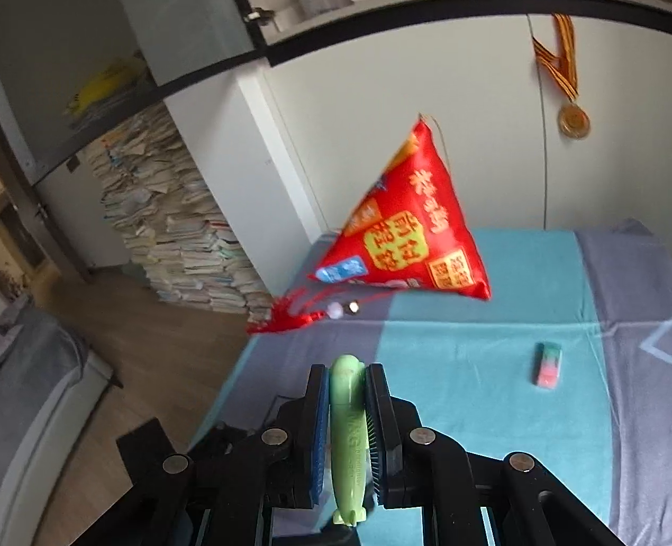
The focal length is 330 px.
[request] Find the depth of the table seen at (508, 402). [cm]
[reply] The camera is 25.0 cm from the table seen at (508, 402).
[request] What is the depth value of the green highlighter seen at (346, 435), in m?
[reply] I'd estimate 0.105 m.
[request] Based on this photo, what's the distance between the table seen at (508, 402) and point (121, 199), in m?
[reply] The distance is about 1.432 m.
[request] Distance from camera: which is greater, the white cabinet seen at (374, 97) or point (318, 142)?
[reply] I'd go with point (318, 142).
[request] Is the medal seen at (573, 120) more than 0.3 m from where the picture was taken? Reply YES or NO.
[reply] YES
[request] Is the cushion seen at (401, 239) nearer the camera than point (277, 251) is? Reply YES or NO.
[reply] YES
